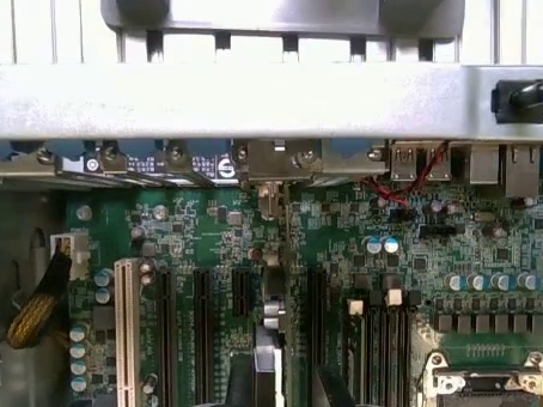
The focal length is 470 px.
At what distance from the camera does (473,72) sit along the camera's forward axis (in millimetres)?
108

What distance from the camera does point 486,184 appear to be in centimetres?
23.8

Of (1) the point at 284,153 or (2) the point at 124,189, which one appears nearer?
(1) the point at 284,153

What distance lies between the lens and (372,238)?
25.2 cm

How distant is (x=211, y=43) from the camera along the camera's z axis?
10.87 inches

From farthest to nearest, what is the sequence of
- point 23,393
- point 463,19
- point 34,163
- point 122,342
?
1. point 463,19
2. point 122,342
3. point 23,393
4. point 34,163

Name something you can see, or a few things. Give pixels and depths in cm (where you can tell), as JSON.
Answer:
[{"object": "green motherboard", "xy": [489, 266], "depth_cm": 26.2}, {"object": "gpu", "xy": [270, 388]}]

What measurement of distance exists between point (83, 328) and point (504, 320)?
0.228m

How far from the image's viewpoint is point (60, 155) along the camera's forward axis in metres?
0.137

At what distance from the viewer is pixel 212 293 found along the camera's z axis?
0.823 ft

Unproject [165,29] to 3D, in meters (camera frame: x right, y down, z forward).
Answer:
(-0.061, -0.099, 0.273)

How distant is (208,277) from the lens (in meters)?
0.248

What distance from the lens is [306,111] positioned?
0.105m

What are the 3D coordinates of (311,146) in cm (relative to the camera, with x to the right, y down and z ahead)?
(1.2, -1.7, 14.6)

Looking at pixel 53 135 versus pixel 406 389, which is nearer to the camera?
pixel 53 135

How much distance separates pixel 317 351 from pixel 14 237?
16.3cm

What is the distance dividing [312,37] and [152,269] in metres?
0.160

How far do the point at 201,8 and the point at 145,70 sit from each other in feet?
0.616
